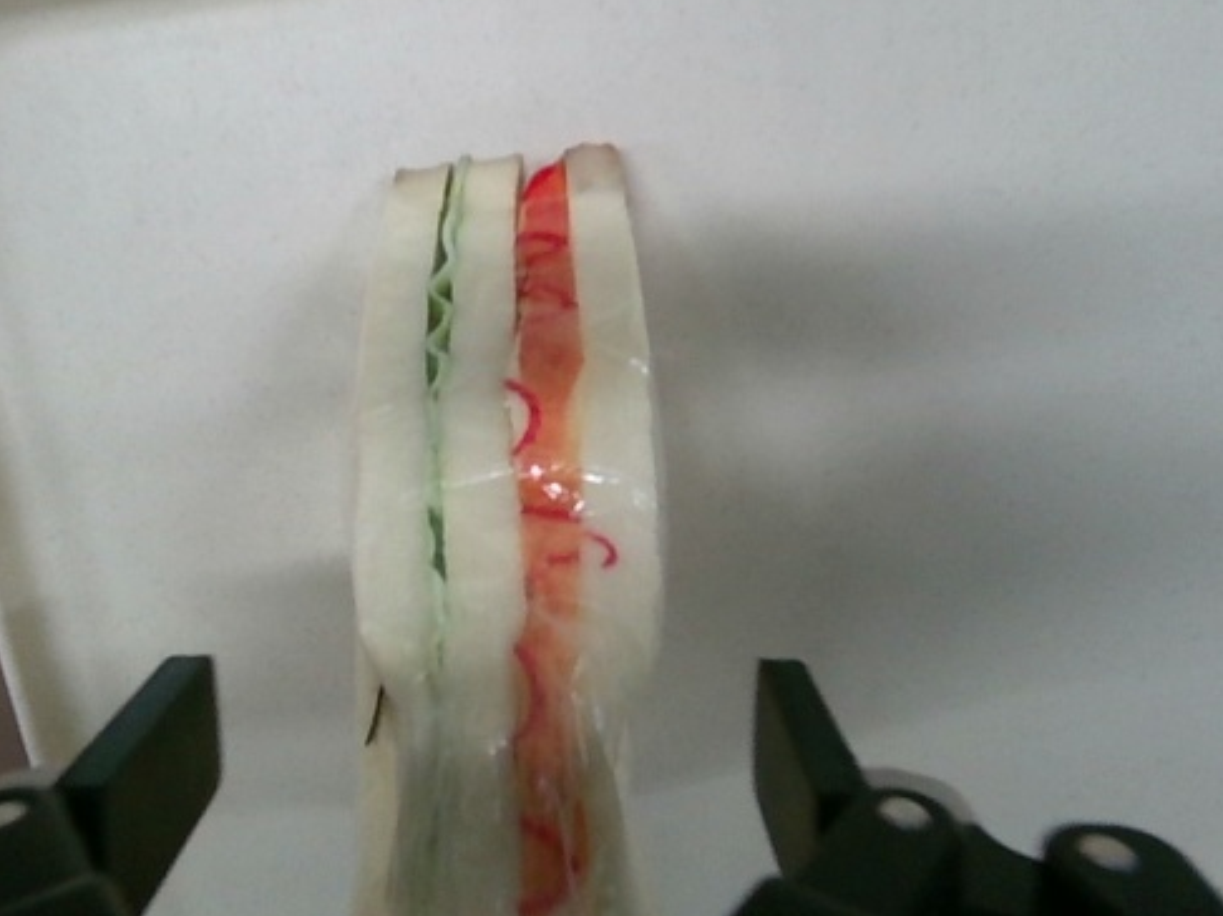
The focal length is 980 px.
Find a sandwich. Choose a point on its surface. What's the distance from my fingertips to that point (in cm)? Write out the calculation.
Where the fingertips would meet: at (493, 678), depth ≈ 16.3 cm
Sandwich: at (509, 507), depth ≈ 14.8 cm
Forward = object depth - fingertip depth = 14.8 - 16.3 = -1.5 cm
Right of the fingertips ≈ 0.4 cm
Down from the fingertips ≈ -3.1 cm
Straight-line distance = √(forward² + right² + down²) = √((-1.5)² + 0.4² + (-3.1)²) = 3.5 cm
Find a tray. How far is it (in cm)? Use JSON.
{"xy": [962, 129], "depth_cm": 20.3}
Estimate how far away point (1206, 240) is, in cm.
20.8
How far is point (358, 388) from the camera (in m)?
0.16
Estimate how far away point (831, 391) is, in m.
0.21
